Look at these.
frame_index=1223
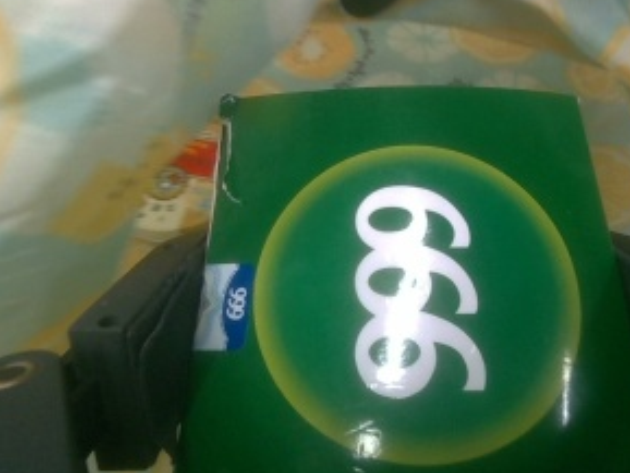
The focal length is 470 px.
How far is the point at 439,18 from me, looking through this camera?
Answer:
About 26.2 centimetres.
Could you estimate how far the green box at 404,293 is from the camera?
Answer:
About 6.9 centimetres.
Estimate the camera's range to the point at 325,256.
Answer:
About 7.3 centimetres.
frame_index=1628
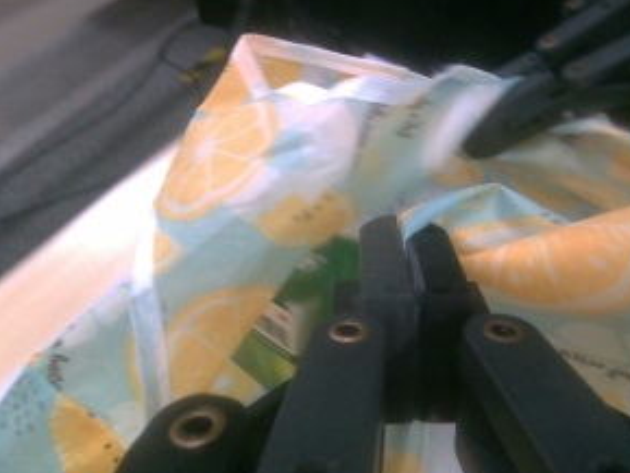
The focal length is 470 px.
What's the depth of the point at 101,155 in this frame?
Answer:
About 147.0 centimetres.
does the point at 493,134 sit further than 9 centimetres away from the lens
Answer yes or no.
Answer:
Yes.
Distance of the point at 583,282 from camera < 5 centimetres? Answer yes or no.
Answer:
No.
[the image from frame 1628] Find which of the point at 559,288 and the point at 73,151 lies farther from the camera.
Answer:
The point at 73,151.
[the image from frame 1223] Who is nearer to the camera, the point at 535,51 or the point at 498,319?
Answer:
The point at 498,319.
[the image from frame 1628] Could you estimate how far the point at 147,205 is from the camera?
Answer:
About 49.1 centimetres.
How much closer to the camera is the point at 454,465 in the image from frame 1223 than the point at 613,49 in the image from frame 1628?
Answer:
10.1 centimetres.
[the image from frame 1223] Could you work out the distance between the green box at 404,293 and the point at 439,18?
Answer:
About 24.2 centimetres.
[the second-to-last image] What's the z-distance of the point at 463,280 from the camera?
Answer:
About 6.9 centimetres.
